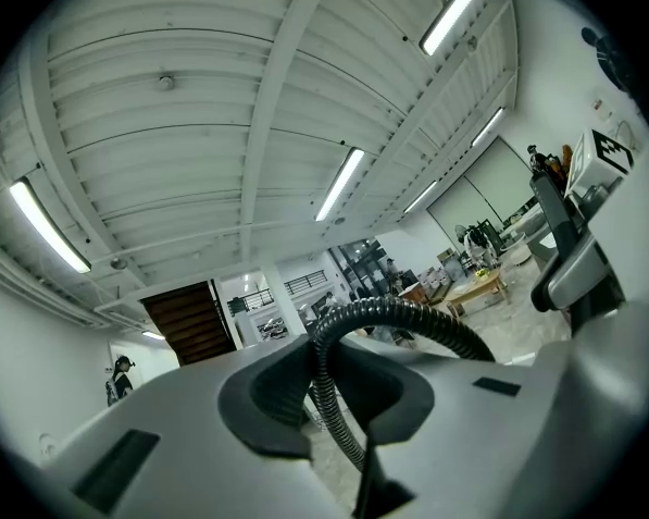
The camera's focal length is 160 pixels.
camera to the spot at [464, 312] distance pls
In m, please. Close to 2.33 metres.
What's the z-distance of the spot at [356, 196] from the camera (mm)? I'd say 2783 millimetres.
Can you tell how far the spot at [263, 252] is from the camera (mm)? The camera is 2895 millimetres from the spot at [263, 252].
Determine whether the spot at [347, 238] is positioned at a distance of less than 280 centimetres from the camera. No.
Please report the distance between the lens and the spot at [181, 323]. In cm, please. Maybe 240 centimetres.
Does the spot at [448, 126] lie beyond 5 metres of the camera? No.
